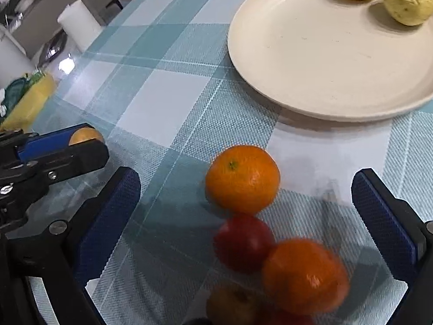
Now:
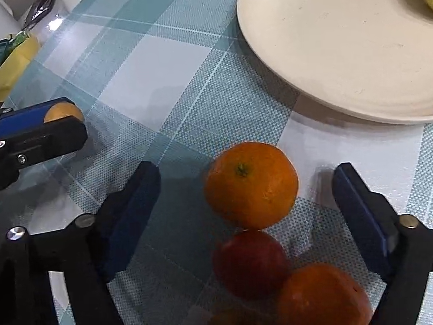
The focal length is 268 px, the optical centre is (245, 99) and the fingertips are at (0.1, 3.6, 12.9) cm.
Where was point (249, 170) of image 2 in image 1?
[237, 166]
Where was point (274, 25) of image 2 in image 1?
[260, 52]
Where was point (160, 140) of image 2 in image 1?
[171, 154]
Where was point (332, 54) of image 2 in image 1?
[309, 72]
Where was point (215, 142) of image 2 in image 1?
[216, 152]
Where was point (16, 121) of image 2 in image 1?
[43, 144]
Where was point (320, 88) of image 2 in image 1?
[300, 101]
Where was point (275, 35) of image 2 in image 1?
[261, 61]
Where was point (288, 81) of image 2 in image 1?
[272, 98]
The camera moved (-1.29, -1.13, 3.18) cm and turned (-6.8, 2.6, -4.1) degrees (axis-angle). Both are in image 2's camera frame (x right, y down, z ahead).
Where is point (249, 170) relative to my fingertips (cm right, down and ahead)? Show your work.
Same point in image 1: (237, 166)
Lens distortion: small
Corrected for the turn = (237, 166) rotated by (6.8, -2.6, 4.1) degrees = (222, 132)
Shift in y = 132 − 170 = -38 px
Pixels from centre = 132 − 99 = 33 px
Depth = (focal length × move down − pixels from centre × move ahead) / shift = (268 × (-1.13) − 33 × 3.18) / (-38) = (-302.84 − 104.94) / (-38) = -407.78 / (-38) = 10.7 cm
Right of the camera = (x − centre x) × depth / focal length = (249 − 245) × 10.7 / 268 = 0.2 cm
Down from the camera = (y − centre y) × depth / focal length = (170 − 99) × 10.7 / 268 = 2.8 cm
From the fingertips = (right, down, depth) − fingertips = (0.2, 2.8, 10.7) − (0.1, 3.6, 12.9) = (0.1, -0.8, -2.2) cm
If I closed now, would that point be between the fingertips? maybe
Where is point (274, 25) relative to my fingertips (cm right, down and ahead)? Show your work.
Same point in image 1: (260, 52)
Lens distortion: too large to triangulate
Estimated depth ≈ 17.2 cm
Right of the camera ≈ 1.9 cm
Down from the camera ≈ -4.9 cm
From the fingertips = (right, down, depth) − fingertips = (1.9, -4.9, 17.2) − (0.1, 3.6, 12.9) = (1.8, -8.5, 4.3) cm
If I closed now, would that point be between the fingertips? no
